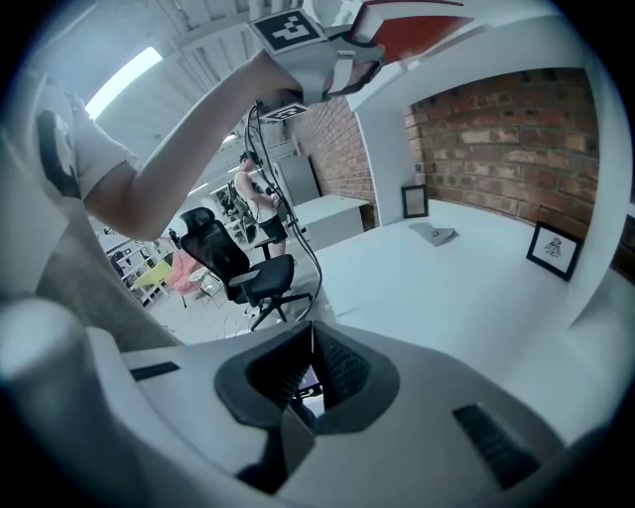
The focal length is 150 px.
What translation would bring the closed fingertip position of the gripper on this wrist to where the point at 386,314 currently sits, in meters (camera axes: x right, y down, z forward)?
(0.160, 0.086, 0.188)

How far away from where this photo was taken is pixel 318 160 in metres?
2.02

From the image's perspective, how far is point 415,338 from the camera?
22.4cm

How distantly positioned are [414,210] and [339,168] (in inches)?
45.47

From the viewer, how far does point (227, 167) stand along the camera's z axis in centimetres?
355.4

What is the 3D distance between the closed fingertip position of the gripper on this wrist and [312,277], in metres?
1.69

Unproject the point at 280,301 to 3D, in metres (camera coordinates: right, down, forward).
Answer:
(-0.335, 0.481, 1.358)

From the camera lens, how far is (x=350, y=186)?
1.45 metres

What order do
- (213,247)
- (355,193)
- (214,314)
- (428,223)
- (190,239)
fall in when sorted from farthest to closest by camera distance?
(214,314) → (355,193) → (213,247) → (190,239) → (428,223)

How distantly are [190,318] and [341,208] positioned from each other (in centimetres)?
247.1

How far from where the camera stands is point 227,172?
359.5 cm

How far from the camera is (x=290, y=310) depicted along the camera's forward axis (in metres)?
1.41

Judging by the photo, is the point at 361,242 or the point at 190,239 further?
the point at 190,239

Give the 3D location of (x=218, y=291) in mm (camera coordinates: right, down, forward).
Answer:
(-1567, 663, 2142)

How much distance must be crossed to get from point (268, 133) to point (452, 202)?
4.10 metres

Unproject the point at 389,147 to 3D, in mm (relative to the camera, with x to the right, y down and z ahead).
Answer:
(314, -439, 529)

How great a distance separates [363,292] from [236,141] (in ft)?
16.10

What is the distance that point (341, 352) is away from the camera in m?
0.08

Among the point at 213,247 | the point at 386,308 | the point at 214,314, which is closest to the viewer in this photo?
the point at 386,308

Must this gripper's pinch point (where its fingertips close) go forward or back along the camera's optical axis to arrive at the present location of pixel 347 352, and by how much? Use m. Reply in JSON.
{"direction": "back", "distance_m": 0.034}

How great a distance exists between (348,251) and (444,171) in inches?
22.27

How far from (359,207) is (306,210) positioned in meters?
0.61

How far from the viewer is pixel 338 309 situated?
1.156ft

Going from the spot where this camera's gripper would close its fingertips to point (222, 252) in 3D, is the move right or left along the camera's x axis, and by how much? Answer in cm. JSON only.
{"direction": "left", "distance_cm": 75.0}

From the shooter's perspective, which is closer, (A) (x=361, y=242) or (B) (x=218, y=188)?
(A) (x=361, y=242)

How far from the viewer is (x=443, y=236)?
0.42 m

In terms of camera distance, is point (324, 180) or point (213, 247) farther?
point (324, 180)
